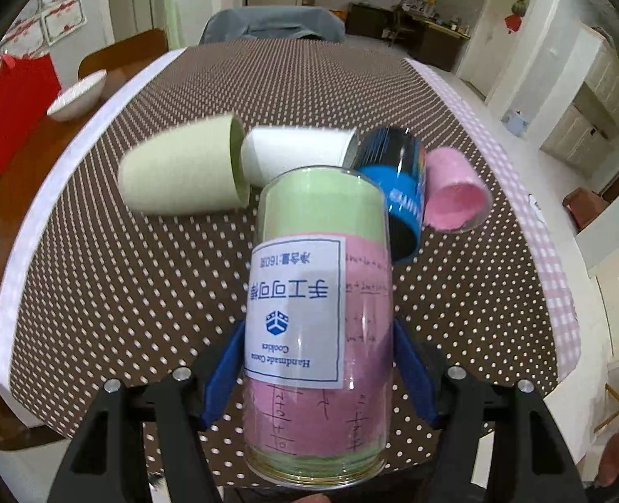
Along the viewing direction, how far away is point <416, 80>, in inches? 16.9 in
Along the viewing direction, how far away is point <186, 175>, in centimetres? 15.7 cm
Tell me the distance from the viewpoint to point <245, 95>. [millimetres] 317 mm
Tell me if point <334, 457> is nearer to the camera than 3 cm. no
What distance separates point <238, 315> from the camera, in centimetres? 16.8 cm
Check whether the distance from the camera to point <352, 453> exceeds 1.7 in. yes
